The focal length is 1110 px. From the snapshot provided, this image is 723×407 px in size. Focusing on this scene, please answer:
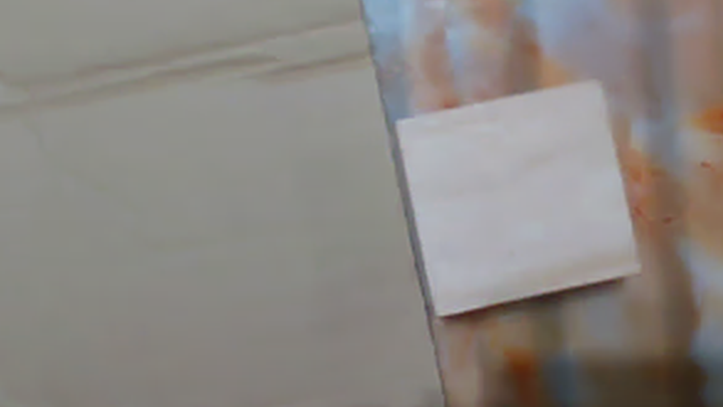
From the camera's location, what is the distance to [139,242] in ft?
1.21

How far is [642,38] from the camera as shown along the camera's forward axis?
0.37m

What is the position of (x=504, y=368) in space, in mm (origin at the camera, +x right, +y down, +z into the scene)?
(48, 56, 376)

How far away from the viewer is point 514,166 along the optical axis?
315 mm

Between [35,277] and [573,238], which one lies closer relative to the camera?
[573,238]

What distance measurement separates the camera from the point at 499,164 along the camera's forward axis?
315 mm

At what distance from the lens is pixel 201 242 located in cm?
36.7

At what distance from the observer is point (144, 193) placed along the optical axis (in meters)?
0.37

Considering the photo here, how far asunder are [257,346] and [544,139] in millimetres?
120

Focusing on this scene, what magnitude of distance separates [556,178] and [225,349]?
0.411 ft

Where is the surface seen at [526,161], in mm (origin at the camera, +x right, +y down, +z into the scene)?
(47, -12, 315)

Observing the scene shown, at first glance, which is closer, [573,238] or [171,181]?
[573,238]

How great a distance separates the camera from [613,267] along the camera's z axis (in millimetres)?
316

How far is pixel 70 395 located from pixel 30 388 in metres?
0.01

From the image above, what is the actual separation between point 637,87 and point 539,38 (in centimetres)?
3.7

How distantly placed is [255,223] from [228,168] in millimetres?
20

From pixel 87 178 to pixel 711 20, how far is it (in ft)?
0.70

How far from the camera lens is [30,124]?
1.204ft

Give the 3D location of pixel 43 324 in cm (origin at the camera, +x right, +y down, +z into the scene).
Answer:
(-10.3, 3.9, 36.8)

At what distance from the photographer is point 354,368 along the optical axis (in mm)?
368

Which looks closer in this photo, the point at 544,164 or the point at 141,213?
the point at 544,164
